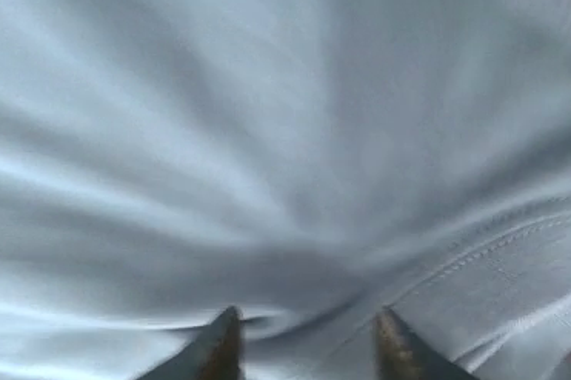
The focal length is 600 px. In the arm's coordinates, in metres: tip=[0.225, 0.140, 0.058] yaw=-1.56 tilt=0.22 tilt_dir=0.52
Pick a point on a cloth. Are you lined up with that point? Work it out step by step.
Cloth: pixel (137, 102)
Where the gripper would land: (323, 224)
Error right in the image ≈ -0.052 m
Error up in the image ≈ 0.037 m
Image right, in the arm's axes = (cos(yaw), sin(yaw)) = (cos(-1.56), sin(-1.56)) = (0.011, -1.000)
Image up, in the arm's axes = (-sin(yaw), cos(yaw)) = (1.000, 0.011)
Move = error right × image right + error up × image up = -0.052 × (0.011, -1.000) + 0.037 × (1.000, 0.011) = (0.036, 0.052) m
Target = tip + move = (0.225, 0.140) + (0.036, 0.052) = (0.261, 0.192) m
Distance to move = √(0.036² + 0.052²) = 0.063 m
Lined up (within 0.02 m)? 0.063 ≥ 0.02, so no
